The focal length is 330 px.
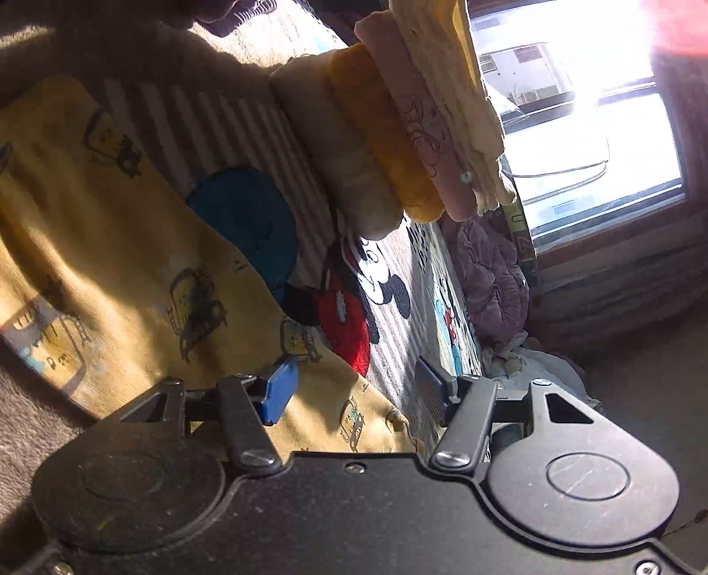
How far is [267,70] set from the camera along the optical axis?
0.250 m

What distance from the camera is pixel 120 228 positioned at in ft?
0.317

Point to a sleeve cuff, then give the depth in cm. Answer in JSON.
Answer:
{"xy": [354, 419], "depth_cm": 22.9}

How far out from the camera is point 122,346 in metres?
0.089

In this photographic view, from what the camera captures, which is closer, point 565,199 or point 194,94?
point 194,94

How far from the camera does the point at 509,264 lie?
5.119ft

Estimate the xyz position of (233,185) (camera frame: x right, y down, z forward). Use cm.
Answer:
(-7.1, -5.8, 17.6)

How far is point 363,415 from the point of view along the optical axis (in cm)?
24.3

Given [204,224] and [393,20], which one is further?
[393,20]

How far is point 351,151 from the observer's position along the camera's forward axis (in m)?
0.284

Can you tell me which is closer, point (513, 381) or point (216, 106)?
point (216, 106)

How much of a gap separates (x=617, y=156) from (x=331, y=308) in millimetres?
1968

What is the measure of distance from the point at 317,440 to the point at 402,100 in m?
0.260

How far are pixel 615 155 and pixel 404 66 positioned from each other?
6.131 ft

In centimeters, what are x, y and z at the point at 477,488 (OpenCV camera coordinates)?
(2.3, 3.9, 5.2)

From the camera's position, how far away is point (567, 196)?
4.791ft

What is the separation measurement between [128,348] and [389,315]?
321 mm

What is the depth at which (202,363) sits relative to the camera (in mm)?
122
